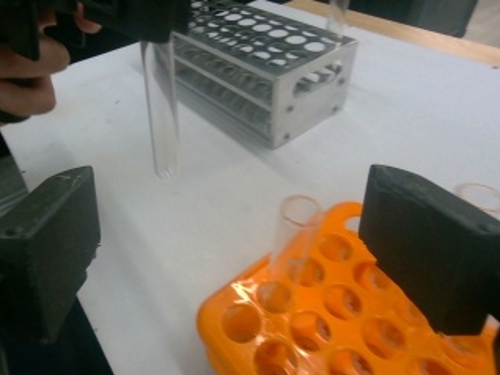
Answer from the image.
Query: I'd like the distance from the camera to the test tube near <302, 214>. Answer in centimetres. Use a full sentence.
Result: From the viewpoint of this photo, the test tube near <302, 214> is 12.3 centimetres away.
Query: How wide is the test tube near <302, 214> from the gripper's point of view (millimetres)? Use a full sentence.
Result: Edge to edge, the test tube near <302, 214> spans 14 millimetres.
